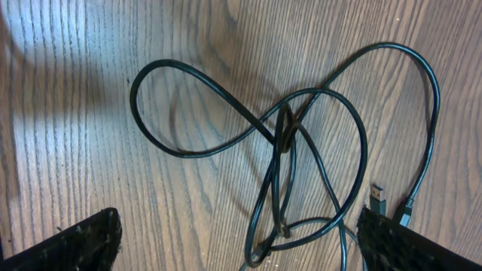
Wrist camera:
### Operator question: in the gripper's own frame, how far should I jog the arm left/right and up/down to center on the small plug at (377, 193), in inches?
It's 5.6 in to the right and 3.7 in down in the gripper's frame.

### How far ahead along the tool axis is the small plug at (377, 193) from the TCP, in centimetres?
Still 13.3 cm.

